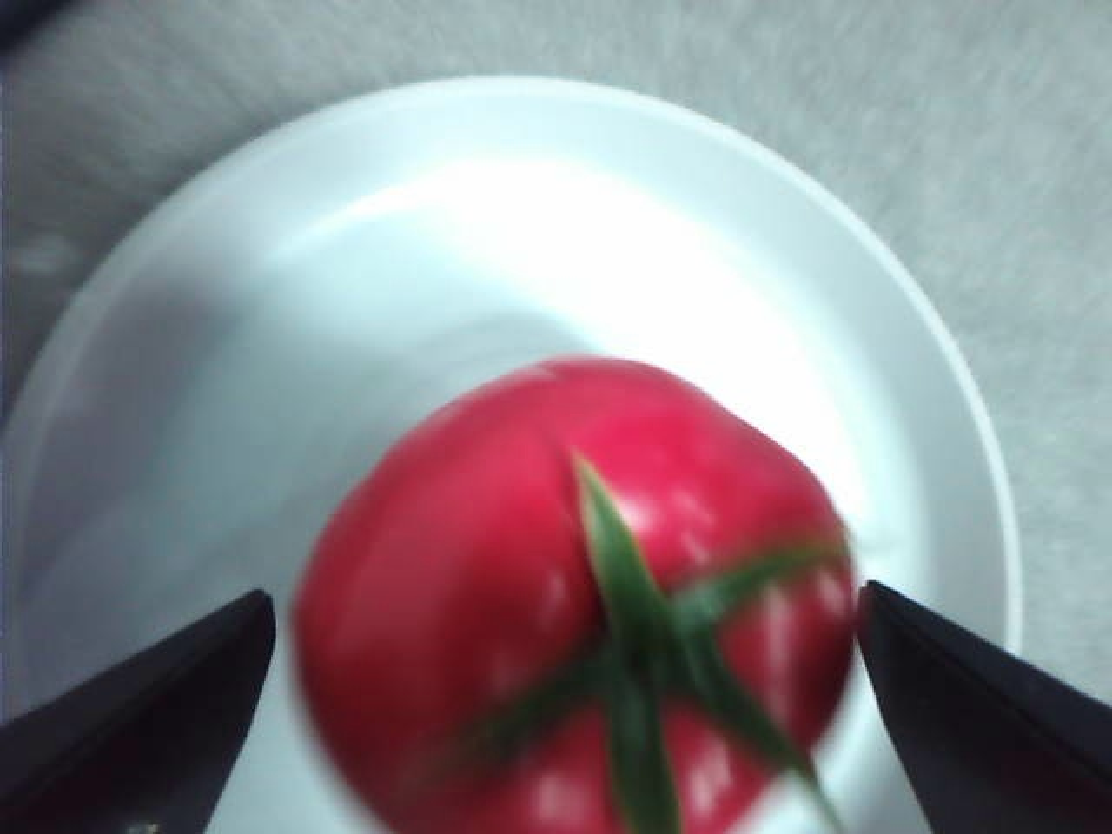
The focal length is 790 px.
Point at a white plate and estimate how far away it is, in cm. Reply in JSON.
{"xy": [414, 242], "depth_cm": 16.4}
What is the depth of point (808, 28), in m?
0.195
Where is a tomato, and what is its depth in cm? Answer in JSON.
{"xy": [449, 595], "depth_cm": 9.4}
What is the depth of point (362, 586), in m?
0.100
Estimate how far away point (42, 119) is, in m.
0.158
